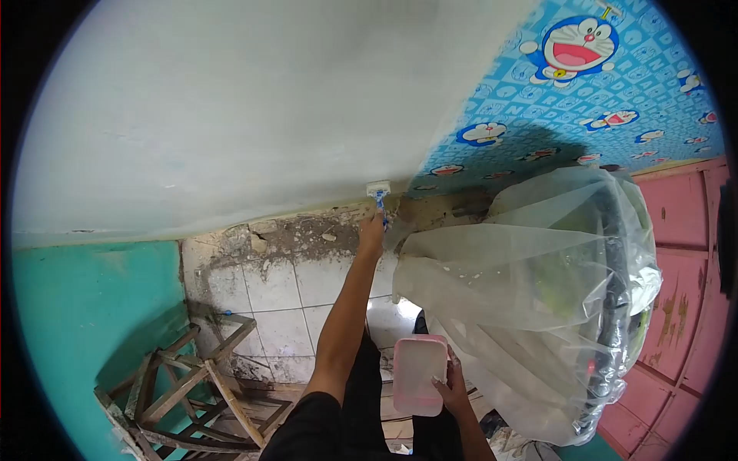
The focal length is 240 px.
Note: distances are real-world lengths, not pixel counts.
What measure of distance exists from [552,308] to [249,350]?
141.9 cm

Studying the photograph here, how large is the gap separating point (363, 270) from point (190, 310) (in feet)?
4.500

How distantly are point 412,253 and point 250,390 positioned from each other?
1304 mm

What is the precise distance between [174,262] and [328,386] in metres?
1.347

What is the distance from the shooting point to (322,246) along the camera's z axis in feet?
3.597

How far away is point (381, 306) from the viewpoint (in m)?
1.136

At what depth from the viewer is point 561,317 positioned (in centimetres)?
18.7

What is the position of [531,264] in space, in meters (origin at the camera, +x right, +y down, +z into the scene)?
(0.186, 0.030, 0.235)

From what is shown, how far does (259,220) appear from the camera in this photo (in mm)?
1081

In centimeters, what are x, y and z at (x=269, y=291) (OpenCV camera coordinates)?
(-53.7, 26.8, 110.9)

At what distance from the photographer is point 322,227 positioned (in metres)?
1.095

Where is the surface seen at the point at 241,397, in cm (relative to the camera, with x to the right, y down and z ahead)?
(-87.4, 104.2, 111.0)

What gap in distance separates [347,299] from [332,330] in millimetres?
70

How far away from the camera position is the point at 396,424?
3.690 ft

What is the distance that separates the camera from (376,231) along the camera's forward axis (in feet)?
1.714

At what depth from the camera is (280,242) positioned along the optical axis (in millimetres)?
1096

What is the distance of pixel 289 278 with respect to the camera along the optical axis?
1.102 m

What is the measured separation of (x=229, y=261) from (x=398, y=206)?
36.83 inches
